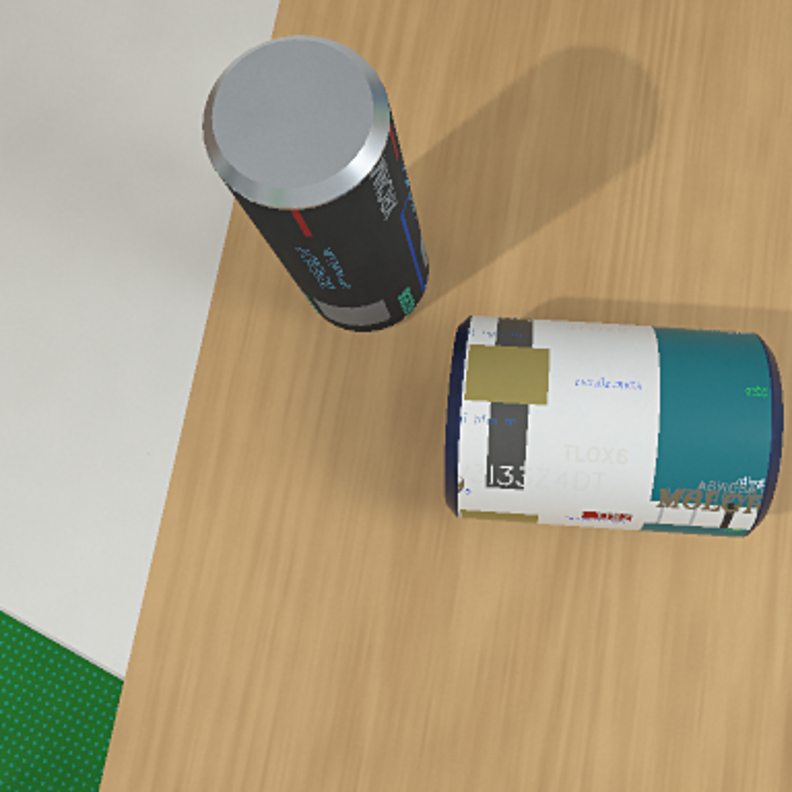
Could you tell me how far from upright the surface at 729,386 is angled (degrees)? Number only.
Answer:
76
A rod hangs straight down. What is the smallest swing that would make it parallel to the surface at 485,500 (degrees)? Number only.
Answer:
29
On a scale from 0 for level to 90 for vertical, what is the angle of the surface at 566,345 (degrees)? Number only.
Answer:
36
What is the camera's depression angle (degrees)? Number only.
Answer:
76
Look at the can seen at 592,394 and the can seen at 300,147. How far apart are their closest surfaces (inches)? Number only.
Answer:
1.1
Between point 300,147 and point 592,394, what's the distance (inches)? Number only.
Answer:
4.7
